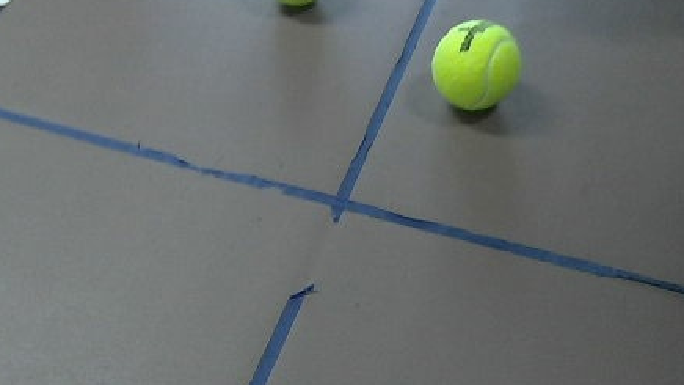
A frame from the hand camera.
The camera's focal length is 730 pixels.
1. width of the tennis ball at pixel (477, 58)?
68 millimeters, roughly.
